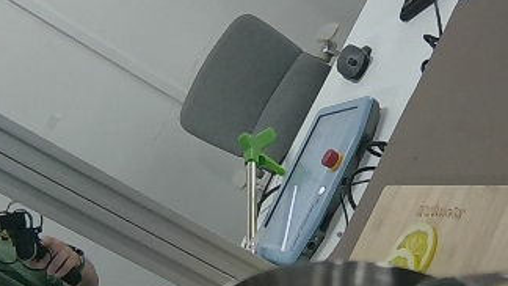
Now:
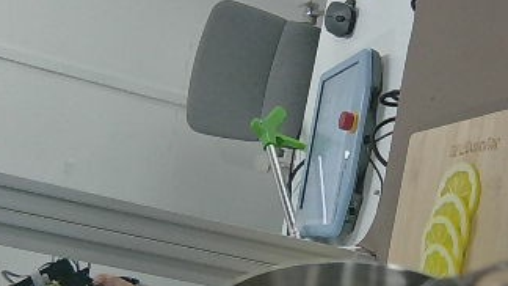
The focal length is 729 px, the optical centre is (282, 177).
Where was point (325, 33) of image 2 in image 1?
[334, 72]
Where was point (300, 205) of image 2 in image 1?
[264, 227]
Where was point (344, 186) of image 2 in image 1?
[310, 219]
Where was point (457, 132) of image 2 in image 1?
[428, 195]
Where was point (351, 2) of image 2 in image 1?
[367, 50]
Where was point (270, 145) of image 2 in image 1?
[252, 161]
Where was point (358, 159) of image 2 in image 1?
[331, 197]
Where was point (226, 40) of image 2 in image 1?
[239, 51]
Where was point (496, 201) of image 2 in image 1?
[446, 267]
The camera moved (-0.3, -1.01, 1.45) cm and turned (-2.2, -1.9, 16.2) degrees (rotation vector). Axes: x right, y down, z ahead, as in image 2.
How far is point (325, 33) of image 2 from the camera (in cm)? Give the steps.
Match in image 1: (334, 72)
Lens distortion: small
With the camera's turn undone = (334, 72) rotated by (2.2, 1.9, -16.2) degrees = (323, 29)
Disparity in y = 29 − 33 = -4 px, too small to triangulate
Estimated depth ≈ 147.2 cm
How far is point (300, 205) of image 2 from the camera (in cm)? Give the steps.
Match in image 1: (264, 227)
Lens distortion: small
With the camera's turn undone = (264, 227) rotated by (2.2, 1.9, -16.2) degrees = (299, 199)
Disparity in y = 199 − 205 = -6 px, too small to triangulate
Estimated depth ≈ 126.9 cm
